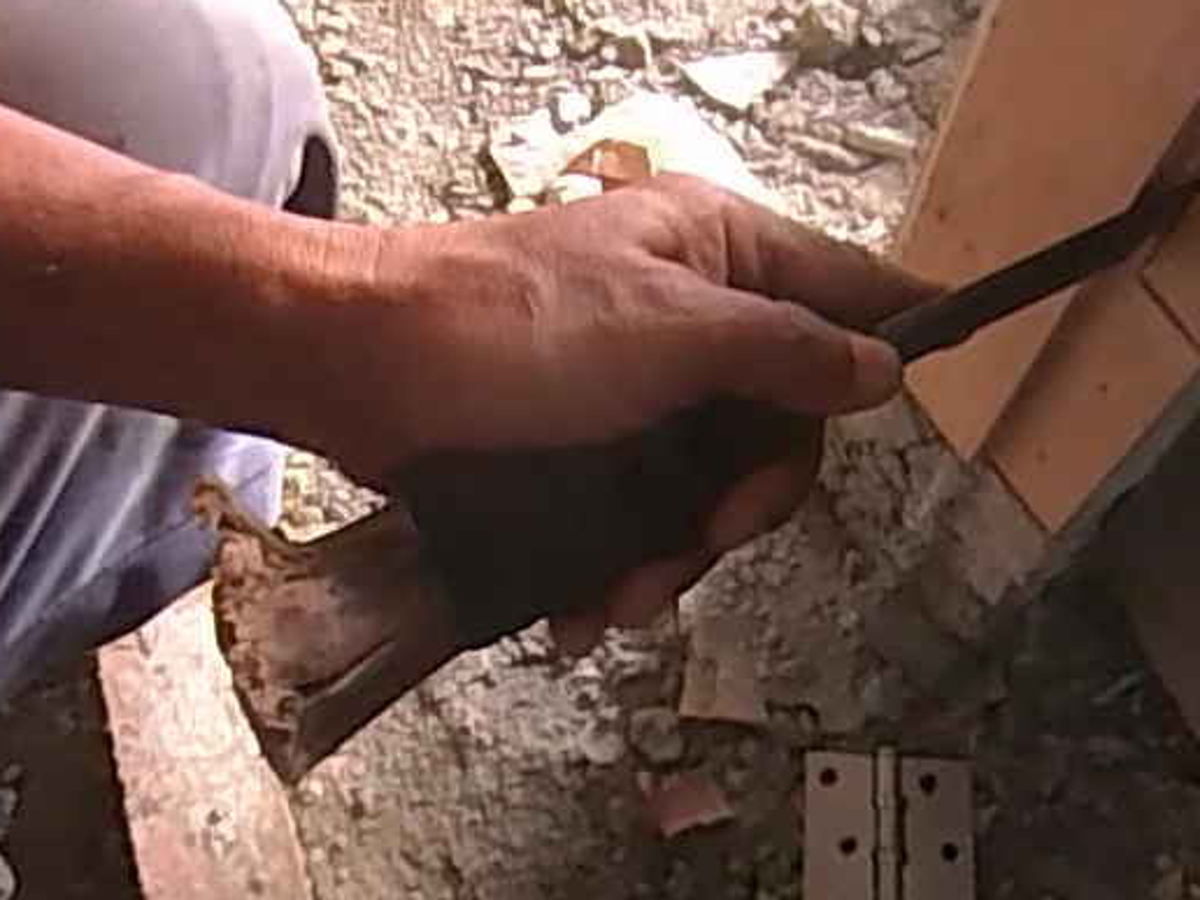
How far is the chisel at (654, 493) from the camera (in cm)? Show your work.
Opposite edges: (260, 743), (1197, 181)
Physical size ≈ 24.2 cm
Size in the image = sqrt((1197 - 260)^2 + (743 - 181)^2) = 1093 px
Focal length ≈ 1360 px
Distance = focal length * physical size / size in the image = 1360 * 24.2 / 1093 = 30.1 cm
